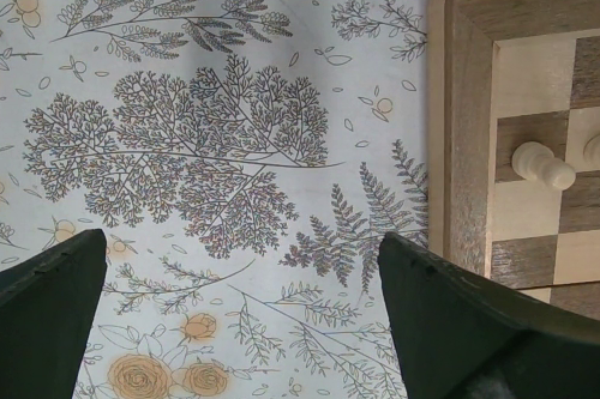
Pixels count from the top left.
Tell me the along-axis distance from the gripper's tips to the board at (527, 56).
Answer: 83 millimeters
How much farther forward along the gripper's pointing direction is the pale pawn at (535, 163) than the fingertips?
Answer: 52 millimeters
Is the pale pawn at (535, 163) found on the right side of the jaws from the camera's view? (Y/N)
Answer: Y
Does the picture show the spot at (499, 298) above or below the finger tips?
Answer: below
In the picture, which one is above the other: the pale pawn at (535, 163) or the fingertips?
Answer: the pale pawn at (535, 163)
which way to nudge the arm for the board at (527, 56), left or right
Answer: right
